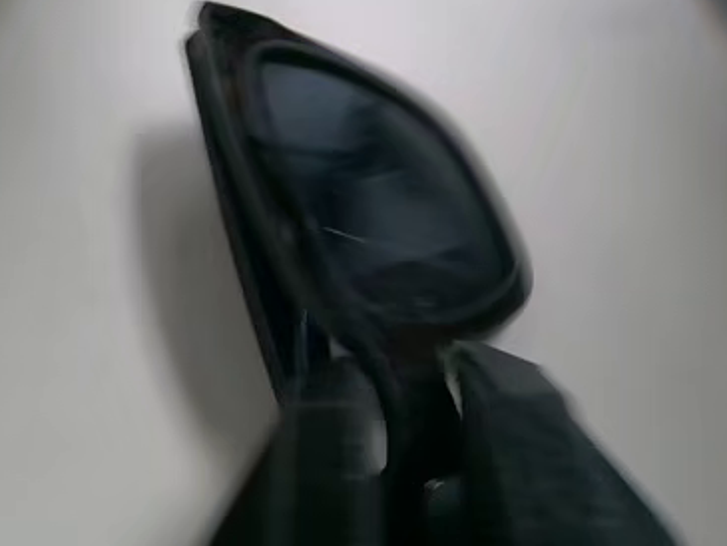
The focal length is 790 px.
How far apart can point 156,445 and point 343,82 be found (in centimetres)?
6.8

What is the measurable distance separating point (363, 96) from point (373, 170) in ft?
0.053

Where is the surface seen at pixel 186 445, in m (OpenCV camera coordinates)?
(-0.027, 0.026, 0.117)

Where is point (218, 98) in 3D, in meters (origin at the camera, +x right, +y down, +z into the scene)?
(-0.023, -0.028, 0.124)

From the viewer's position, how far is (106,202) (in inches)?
5.55

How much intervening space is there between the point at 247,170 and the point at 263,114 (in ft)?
0.037

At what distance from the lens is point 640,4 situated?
0.617 ft

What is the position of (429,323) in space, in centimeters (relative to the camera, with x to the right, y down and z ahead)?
(0.9, 0.7, 11.1)

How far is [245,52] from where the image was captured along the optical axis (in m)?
0.129

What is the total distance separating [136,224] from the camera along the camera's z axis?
13.9 centimetres

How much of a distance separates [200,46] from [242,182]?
0.028 meters

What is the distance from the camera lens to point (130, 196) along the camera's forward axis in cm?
14.2

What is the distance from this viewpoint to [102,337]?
126mm

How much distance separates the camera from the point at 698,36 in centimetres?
18.4

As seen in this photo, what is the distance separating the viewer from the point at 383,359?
3.94 inches

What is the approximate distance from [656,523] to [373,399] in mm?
33

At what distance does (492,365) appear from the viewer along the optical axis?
0.085 metres
